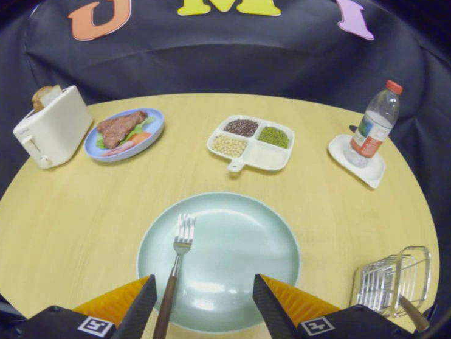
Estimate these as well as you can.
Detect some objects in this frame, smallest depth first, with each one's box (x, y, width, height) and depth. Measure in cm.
light green plate: [136, 192, 164, 141], 26.1 cm
white divided dish: [328, 135, 58, 54], 31.7 cm
white divided dish: [207, 115, 88, 57], 35.4 cm
cooked meat: [96, 111, 52, 38], 37.9 cm
blue plate: [84, 108, 80, 54], 41.0 cm

